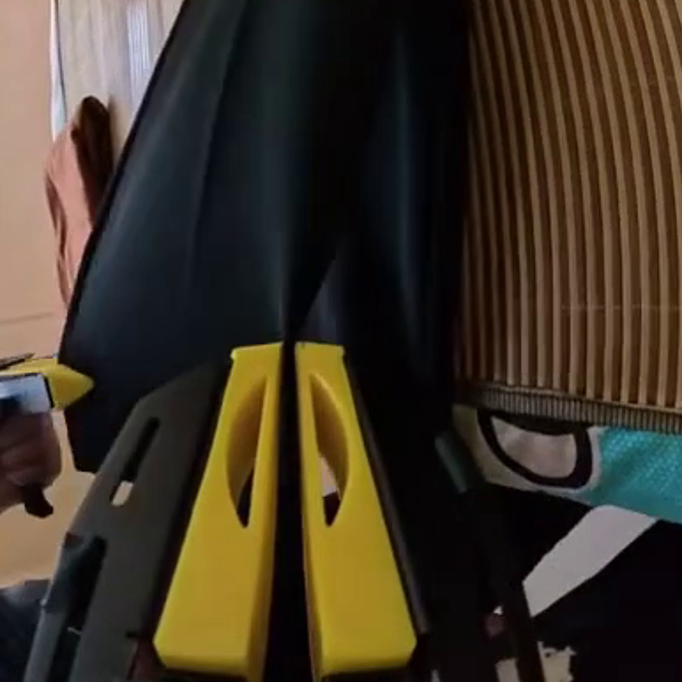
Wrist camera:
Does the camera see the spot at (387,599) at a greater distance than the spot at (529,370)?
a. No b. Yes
a
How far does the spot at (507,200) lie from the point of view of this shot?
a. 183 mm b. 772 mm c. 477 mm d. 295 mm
a
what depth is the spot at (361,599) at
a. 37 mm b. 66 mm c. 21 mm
b
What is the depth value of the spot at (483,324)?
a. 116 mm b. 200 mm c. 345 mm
b
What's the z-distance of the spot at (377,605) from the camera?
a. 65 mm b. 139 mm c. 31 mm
a
